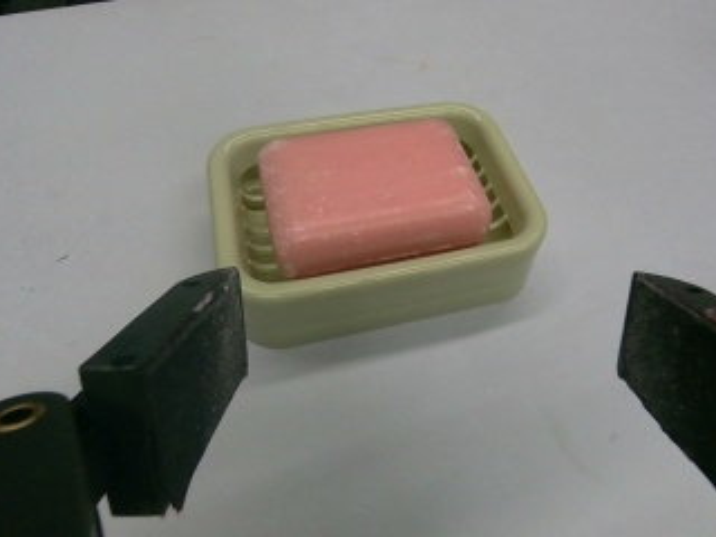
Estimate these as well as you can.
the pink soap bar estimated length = 2.9 inches
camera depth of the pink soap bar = 6.5 inches
